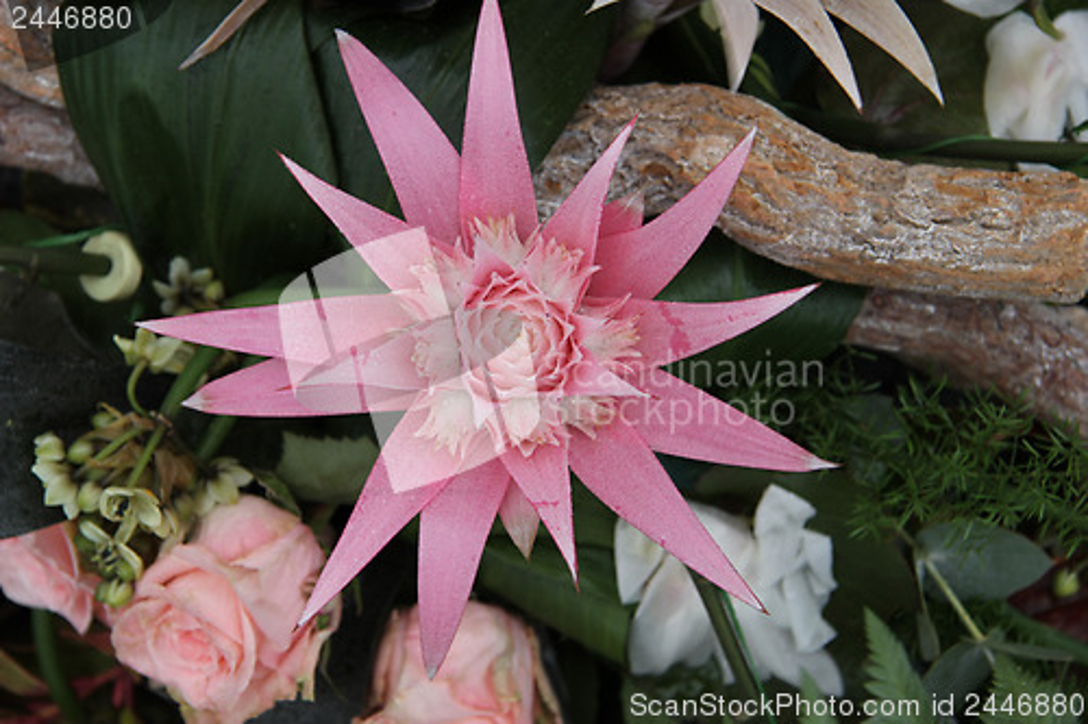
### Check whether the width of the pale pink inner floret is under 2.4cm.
nope

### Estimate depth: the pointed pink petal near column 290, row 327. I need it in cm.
27.7cm

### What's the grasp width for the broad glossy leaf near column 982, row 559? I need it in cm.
2.3cm

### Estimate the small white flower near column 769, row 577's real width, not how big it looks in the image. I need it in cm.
5.2cm

